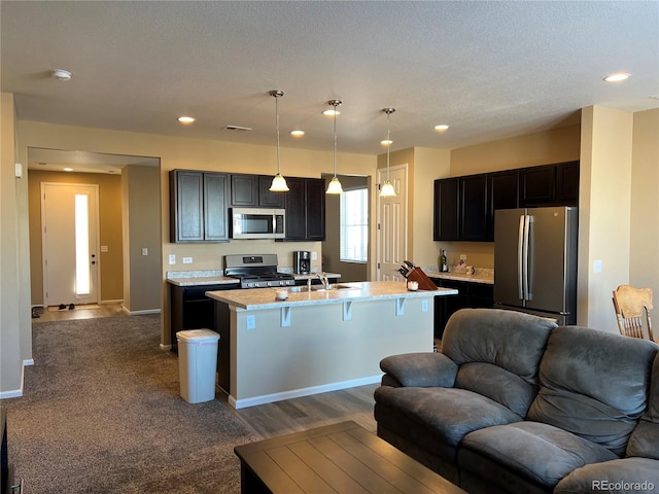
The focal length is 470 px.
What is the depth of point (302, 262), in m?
6.910
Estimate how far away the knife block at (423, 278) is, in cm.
487.1
